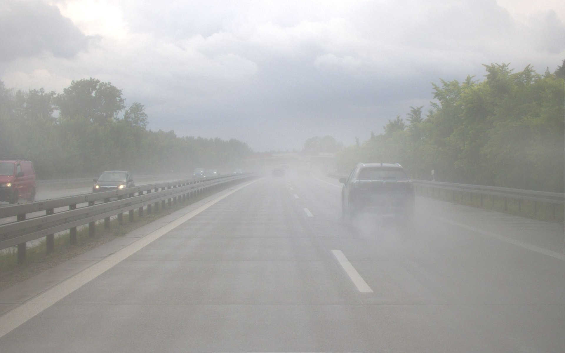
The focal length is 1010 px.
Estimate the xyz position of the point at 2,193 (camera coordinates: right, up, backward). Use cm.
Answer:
(-1179, -85, -4268)

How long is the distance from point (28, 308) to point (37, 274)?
136 inches

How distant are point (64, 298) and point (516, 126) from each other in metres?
35.9

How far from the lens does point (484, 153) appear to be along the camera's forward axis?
2052 inches

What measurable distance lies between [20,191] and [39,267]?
97.2 feet

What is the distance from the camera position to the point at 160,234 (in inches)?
852

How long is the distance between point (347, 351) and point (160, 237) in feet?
43.0

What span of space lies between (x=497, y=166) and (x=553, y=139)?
365 inches

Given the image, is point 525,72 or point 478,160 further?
point 478,160

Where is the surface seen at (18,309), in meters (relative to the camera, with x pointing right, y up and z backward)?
(-2.58, -1.34, -9.93)

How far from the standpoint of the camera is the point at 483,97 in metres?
53.1

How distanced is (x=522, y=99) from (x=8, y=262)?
3463 centimetres

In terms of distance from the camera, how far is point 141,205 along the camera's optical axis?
25.0 metres

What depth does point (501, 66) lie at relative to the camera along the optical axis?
1827 inches

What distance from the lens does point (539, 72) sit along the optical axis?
4533 centimetres

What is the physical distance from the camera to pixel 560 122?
128 feet

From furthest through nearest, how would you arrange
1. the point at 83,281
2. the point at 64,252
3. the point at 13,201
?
the point at 13,201 → the point at 64,252 → the point at 83,281

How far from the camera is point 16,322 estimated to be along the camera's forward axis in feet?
31.3

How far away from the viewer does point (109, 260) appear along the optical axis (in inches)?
607

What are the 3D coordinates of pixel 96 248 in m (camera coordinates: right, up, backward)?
(-3.39, -1.38, -18.58)

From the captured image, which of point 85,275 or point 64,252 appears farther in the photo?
point 64,252

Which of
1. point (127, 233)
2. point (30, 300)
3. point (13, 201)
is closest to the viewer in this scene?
point (30, 300)

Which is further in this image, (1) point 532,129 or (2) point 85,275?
(1) point 532,129
